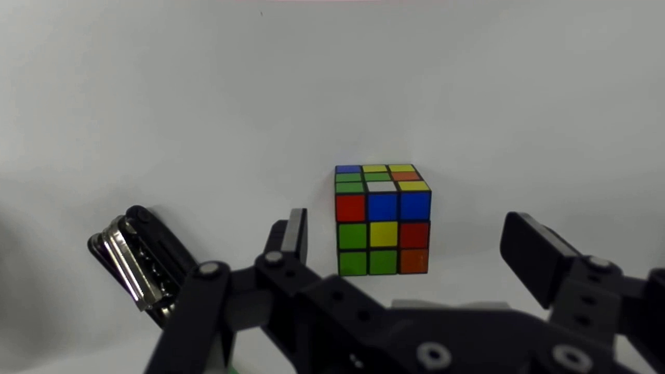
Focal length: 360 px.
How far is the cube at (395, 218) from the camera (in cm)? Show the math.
Real size: about 5.2 cm
Edge pixels: (335, 220), (429, 218)
Apparent size = sqrt((429 - 335)^2 + (220 - 218)^2) = 94 px
Distance from the camera = focal length * real size / apparent size = 360 * 5.2 / 94 = 19.9 cm
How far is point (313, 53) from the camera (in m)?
0.219
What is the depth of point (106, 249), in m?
0.240
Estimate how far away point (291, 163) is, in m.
0.243
